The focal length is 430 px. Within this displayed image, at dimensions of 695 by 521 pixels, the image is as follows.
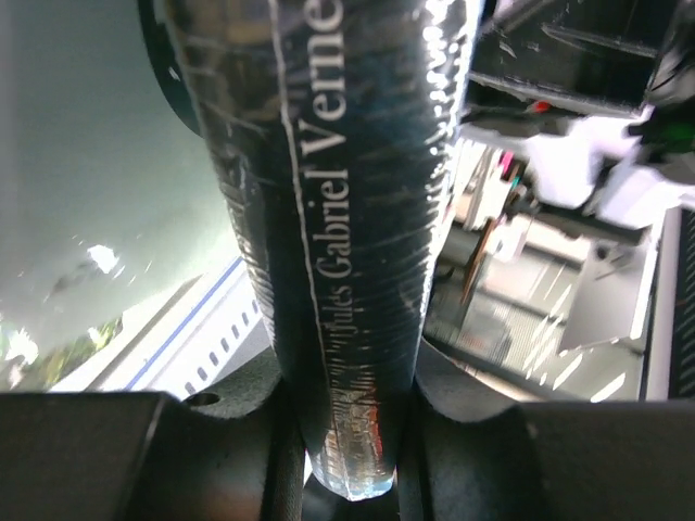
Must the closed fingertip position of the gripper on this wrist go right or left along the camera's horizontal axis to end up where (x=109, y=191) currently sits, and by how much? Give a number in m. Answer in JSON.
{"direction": "left", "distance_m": 0.065}

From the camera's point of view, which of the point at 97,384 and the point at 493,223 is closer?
the point at 97,384

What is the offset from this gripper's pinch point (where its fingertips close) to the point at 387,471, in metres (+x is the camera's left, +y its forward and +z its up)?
(-0.010, -0.044, -0.034)

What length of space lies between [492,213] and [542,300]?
331.3cm

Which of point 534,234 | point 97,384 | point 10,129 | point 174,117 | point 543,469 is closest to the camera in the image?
point 543,469

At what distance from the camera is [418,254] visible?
2.45 inches

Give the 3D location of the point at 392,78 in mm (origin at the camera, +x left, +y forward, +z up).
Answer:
(-4, 43, 19)

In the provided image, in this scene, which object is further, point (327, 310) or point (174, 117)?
point (174, 117)

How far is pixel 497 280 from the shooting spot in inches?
173.51

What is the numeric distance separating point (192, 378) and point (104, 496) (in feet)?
0.790

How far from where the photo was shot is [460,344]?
4.286m

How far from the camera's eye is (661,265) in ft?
14.779

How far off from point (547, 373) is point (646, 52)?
4466mm

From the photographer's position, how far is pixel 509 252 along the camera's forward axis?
3856 mm

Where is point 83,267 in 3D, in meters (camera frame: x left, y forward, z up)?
(0.074, 0.115, -0.002)

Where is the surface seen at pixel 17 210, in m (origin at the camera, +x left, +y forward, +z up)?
(0.075, 0.094, 0.012)

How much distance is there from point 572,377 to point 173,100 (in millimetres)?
4626

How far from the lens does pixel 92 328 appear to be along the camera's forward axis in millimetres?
126

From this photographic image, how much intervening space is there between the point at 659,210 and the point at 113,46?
0.490 metres

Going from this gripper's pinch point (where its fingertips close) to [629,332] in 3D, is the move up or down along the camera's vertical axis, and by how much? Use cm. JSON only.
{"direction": "down", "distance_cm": 10.4}

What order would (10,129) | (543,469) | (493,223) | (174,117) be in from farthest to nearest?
1. (493,223)
2. (174,117)
3. (10,129)
4. (543,469)

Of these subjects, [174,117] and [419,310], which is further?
[174,117]

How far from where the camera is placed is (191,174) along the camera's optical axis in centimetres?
15.0

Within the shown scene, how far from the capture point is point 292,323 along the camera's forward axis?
0.069 metres

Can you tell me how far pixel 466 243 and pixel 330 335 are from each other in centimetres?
397.9

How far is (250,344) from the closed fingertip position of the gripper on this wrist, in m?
0.176

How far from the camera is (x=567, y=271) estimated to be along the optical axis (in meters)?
4.330
